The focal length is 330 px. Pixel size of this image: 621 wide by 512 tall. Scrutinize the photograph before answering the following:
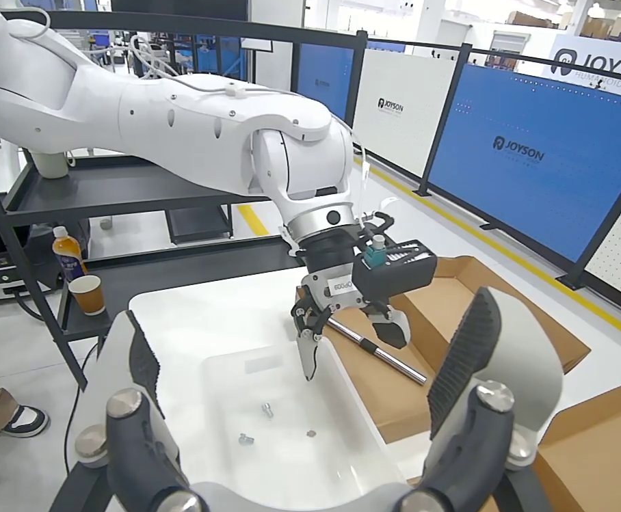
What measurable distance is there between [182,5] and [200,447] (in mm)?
2741

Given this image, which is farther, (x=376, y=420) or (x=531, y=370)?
(x=376, y=420)

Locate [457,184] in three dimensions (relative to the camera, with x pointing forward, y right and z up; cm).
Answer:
(231.1, 103.1, 48.4)

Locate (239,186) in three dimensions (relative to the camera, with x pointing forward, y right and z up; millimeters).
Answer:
(387, -80, 77)

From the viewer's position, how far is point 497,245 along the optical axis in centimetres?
200.2

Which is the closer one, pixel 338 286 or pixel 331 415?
pixel 338 286

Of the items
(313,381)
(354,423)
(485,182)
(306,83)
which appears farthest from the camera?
(306,83)

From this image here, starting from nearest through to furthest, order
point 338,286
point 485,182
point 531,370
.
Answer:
1. point 531,370
2. point 338,286
3. point 485,182

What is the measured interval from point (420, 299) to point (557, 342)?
249mm

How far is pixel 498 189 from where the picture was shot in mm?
2046

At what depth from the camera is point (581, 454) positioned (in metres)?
0.374

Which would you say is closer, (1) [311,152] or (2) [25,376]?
(1) [311,152]

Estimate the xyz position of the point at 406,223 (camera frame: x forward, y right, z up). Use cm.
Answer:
(213.3, 62.0, 19.1)

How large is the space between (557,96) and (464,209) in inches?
35.53

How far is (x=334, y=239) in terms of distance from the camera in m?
0.347

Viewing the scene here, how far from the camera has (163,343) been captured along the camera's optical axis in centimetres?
57.5

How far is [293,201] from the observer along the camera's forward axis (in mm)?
352

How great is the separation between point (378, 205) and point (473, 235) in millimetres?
648

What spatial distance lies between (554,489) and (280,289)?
54.1cm

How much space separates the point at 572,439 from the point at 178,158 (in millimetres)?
594

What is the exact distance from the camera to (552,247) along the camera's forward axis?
180.7cm

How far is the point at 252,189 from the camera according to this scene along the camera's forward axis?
1.296 feet

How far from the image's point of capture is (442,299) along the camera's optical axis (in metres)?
0.648
